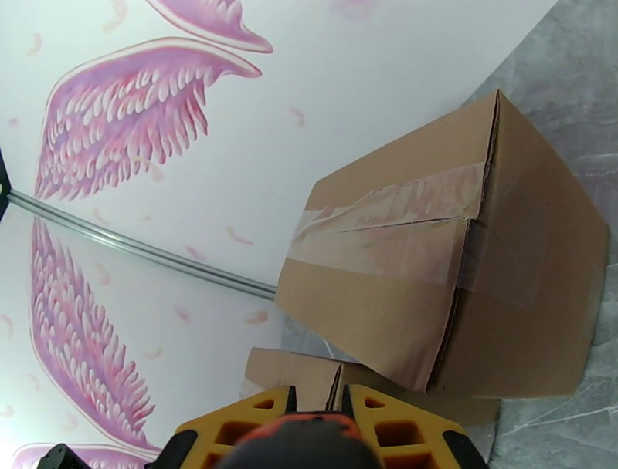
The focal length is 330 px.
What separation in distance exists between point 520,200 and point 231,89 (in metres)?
0.426

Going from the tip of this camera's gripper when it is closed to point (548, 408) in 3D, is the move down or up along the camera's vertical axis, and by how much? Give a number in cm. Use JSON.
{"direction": "down", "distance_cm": 8.4}

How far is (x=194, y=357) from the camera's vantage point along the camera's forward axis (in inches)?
28.74

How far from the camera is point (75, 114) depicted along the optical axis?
45.2 centimetres

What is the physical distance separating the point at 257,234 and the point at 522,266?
632mm

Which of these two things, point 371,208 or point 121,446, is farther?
point 121,446

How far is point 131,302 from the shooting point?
0.723 metres

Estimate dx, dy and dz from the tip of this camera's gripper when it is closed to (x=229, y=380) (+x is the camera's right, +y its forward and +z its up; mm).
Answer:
(-224, 648, -318)

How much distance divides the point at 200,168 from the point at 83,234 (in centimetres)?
49.2

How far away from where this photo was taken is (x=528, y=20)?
0.880 ft

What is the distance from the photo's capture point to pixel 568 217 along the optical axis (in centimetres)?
12.7

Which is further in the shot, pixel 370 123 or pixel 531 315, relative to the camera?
pixel 370 123

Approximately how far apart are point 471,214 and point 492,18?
35.6 cm

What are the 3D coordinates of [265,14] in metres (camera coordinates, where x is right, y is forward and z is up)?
(-0.066, 0.330, 0.275)

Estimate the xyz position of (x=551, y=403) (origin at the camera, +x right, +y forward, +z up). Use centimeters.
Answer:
(17.8, 16.8, -12.9)

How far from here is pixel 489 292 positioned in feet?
0.345

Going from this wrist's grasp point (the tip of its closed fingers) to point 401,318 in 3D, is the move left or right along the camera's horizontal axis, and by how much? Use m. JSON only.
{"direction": "right", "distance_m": 0.031}

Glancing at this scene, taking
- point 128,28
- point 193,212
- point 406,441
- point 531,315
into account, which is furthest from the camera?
point 193,212

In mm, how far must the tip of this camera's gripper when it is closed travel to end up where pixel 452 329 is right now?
48

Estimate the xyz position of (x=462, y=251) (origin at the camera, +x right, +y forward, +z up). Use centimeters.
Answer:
(5.1, 10.6, -0.6)

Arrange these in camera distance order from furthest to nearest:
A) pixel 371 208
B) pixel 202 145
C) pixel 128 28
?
pixel 202 145
pixel 128 28
pixel 371 208

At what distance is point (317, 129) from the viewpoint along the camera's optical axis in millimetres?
474

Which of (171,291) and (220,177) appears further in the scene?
(171,291)

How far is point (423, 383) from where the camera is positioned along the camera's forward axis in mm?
100

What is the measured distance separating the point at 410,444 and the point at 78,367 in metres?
0.845

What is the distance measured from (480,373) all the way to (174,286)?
2.709ft

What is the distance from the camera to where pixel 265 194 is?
602mm
